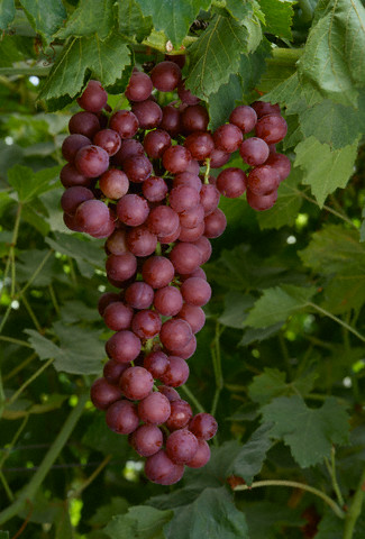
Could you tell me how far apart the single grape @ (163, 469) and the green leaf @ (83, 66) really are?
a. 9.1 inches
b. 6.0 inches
a
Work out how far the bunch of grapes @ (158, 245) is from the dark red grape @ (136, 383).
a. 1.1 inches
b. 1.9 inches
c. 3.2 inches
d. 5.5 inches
c
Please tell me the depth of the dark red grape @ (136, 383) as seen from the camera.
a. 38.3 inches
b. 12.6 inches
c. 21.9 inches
c
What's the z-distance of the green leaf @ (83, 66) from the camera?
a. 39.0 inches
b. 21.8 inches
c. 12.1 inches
b
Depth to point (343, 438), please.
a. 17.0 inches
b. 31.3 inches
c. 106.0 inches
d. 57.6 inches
b
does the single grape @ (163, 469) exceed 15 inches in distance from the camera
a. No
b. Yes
b
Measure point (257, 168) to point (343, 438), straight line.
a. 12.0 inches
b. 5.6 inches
a
